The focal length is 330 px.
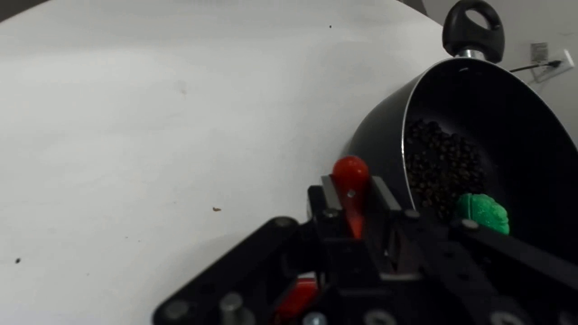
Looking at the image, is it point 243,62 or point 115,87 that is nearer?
point 115,87

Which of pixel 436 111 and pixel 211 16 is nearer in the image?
pixel 211 16

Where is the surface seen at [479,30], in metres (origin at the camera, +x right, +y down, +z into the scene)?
(0.188, -0.131, 0.326)

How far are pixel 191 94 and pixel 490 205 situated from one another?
321 millimetres

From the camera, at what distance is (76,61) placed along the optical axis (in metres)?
0.27

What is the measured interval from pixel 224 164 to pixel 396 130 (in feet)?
0.48

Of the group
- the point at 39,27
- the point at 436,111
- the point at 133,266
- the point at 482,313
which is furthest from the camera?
the point at 436,111

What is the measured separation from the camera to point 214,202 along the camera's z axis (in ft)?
0.91

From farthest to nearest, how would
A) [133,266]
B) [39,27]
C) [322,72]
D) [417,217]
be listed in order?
1. [322,72]
2. [39,27]
3. [133,266]
4. [417,217]

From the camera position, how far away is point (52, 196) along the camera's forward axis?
234mm

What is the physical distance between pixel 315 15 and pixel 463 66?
17.2 centimetres

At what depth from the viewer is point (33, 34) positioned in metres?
0.26

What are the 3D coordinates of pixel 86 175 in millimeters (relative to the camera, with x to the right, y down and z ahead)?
(-150, 9, 247)

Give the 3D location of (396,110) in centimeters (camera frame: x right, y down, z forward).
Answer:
(8.9, -4.4, 27.5)

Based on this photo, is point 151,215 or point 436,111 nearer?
point 151,215

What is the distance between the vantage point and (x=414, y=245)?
105mm

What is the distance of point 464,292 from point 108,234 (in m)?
0.24

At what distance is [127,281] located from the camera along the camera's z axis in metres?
0.24

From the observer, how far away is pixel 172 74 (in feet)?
0.97

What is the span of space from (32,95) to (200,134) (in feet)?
0.41

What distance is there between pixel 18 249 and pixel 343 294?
0.774 feet

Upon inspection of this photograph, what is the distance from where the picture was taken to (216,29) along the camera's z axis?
32.7 centimetres

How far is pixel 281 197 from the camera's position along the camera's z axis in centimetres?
30.1
